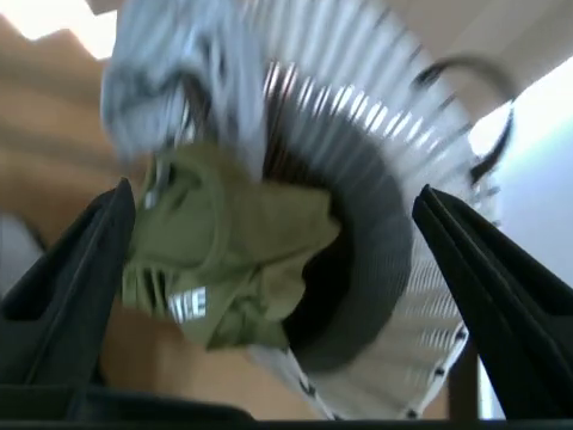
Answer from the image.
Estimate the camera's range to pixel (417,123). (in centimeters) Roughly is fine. approximately 51 centimeters
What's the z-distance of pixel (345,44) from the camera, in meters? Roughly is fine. approximately 0.53 meters
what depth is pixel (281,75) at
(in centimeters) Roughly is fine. approximately 61 centimeters
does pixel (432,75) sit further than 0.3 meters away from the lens yes
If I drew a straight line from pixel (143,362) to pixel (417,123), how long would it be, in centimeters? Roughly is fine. approximately 60 centimeters
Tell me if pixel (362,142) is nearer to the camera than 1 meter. yes
